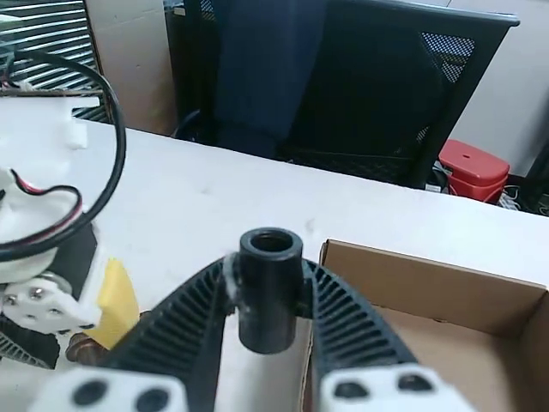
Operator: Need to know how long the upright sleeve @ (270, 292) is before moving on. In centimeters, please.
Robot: about 4.0 centimetres
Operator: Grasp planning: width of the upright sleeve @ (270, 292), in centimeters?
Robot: about 2.3 centimetres
